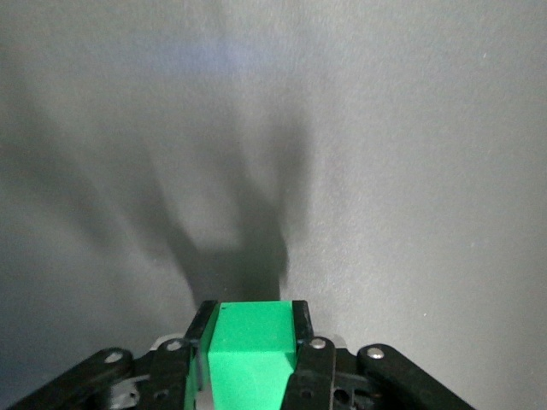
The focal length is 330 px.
**Question:** Looking at this photo, what's the depth of the green cube seen at column 249, row 346?
a. 0.065 m
b. 0.122 m
c. 0.423 m
d. 0.227 m
**Answer:** b

**Question:** Looking at this photo, what's the depth of the surface at column 150, row 256?
a. 0.161 m
b. 0.067 m
c. 0.250 m
d. 0.104 m
**Answer:** a

**Question:** Looking at this photo, what's the depth of the surface at column 144, row 242?
a. 0.045 m
b. 0.158 m
c. 0.084 m
**Answer:** b

